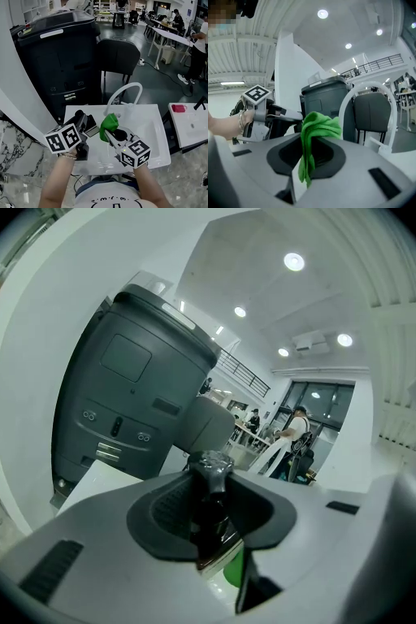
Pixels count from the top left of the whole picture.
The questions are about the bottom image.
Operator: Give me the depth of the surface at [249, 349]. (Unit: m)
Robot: around 5.597 meters
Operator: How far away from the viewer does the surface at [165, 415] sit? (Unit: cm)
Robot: around 49.3 centimeters
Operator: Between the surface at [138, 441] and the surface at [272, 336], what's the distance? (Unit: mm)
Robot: around 6066 millimeters
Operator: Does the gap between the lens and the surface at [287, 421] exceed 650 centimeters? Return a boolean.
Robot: false
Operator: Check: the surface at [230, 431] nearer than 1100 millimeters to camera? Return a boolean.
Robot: true
